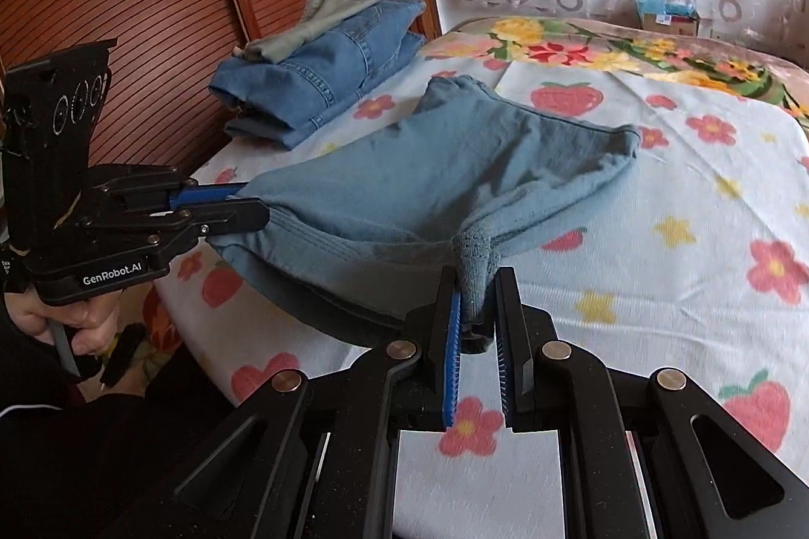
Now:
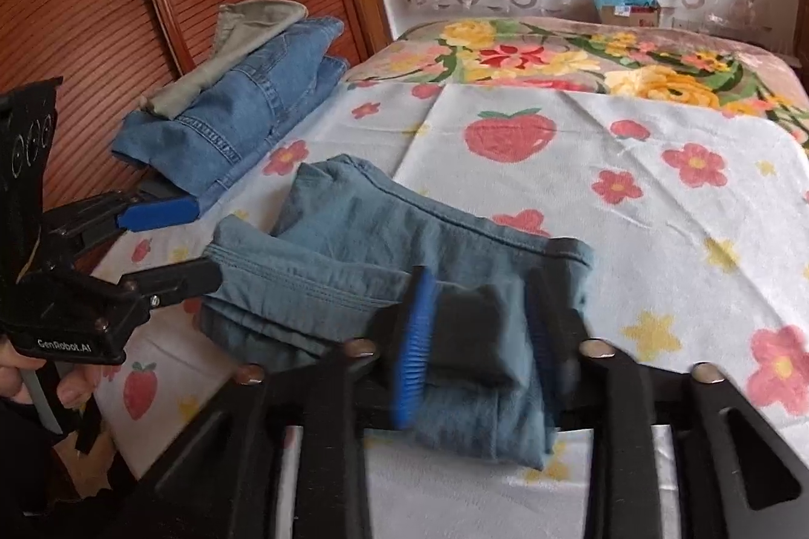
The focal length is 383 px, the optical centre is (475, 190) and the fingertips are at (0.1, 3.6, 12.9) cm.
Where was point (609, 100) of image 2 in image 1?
[645, 80]
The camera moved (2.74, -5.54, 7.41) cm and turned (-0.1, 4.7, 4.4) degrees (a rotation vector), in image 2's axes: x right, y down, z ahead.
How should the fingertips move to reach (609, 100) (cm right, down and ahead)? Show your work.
Same point in image 1: (645, 80)
Lens distortion: too large to triangulate
Estimated depth ≈ 33.2 cm
Right of the camera ≈ 12.4 cm
Down from the camera ≈ -8.4 cm
Offset = (right, down, depth) − fingertips = (12.4, -8.4, 33.2) − (0.1, 3.6, 12.9) = (12.3, -12.0, 20.3) cm
Between the fingers? no
